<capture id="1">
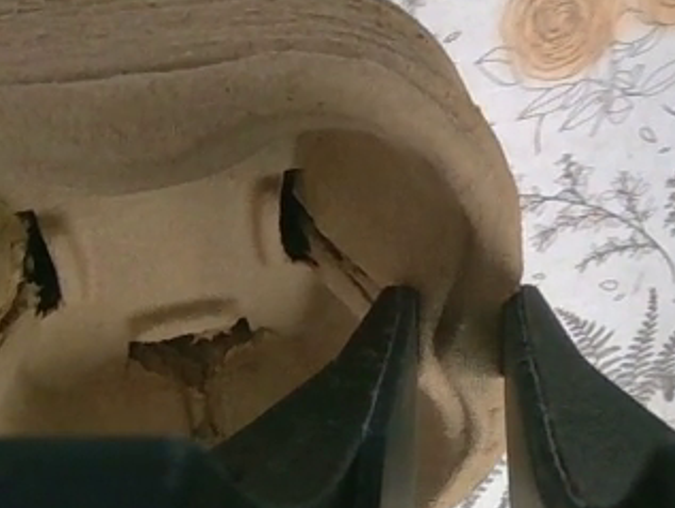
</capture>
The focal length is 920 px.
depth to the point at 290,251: 7 inches
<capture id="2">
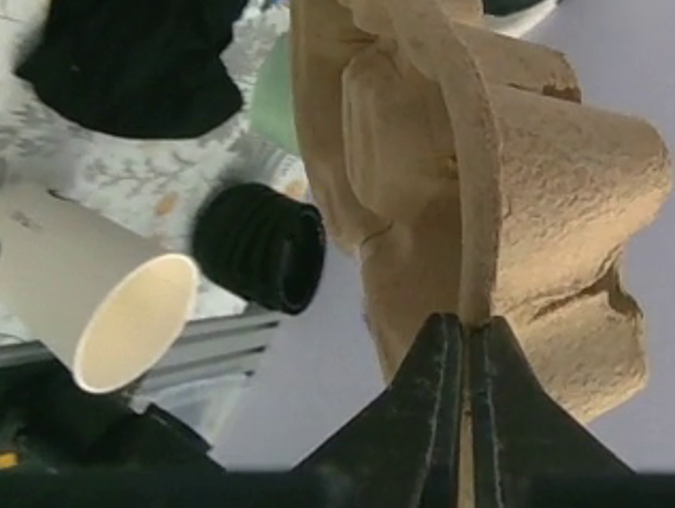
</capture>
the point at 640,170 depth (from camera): 6 inches
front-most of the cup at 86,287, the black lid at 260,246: the cup
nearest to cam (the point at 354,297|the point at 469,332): the point at 469,332
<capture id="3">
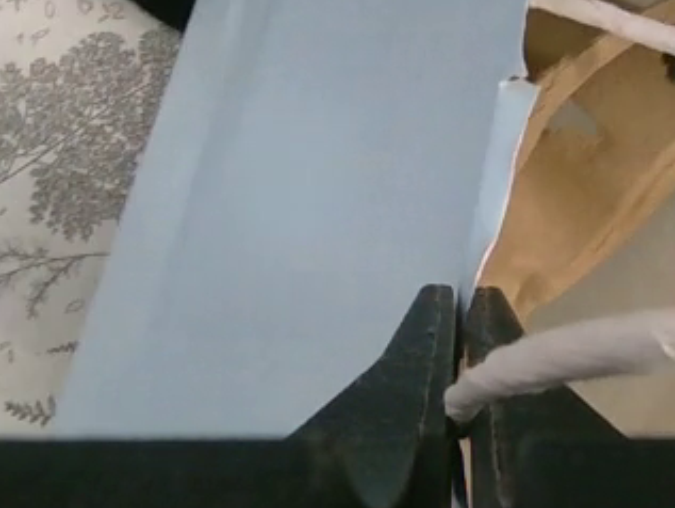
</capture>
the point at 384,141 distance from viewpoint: 7 inches
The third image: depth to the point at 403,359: 4 inches
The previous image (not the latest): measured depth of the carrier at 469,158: 6 inches
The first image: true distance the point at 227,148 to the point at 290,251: 3 inches
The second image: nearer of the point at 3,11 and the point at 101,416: the point at 3,11
